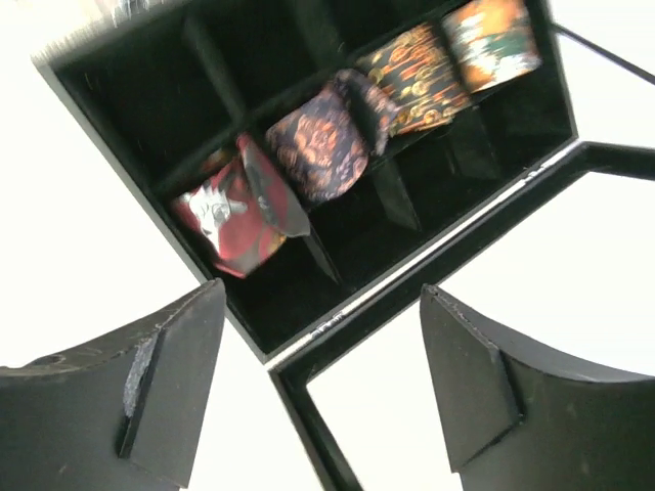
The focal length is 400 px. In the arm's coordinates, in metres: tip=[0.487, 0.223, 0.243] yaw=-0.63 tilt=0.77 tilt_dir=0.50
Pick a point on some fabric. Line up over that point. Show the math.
Fabric: at (489, 33)
Spot straight below the gripper: (248, 235)
Gap right in the image ≈ 0.196 m
Gap up in the image ≈ 0.153 m
Image right, in the arm's axes = (cos(yaw), sin(yaw)) = (cos(-0.63), sin(-0.63)) = (0.808, -0.589)
Image up, in the arm's axes = (-sin(yaw), cos(yaw)) = (0.589, 0.808)
Move = gap right × image right + gap up × image up = 0.196 × (0.808, -0.589) + 0.153 × (0.589, 0.808) = (0.248, 0.008) m
Goal = tip + move = (0.487, 0.223) + (0.248, 0.008) = (0.735, 0.231) m
Distance to move = √(0.248² + 0.008²) = 0.248 m
Lined up already (within 0.02 m)? 0.248 ≥ 0.02, so no
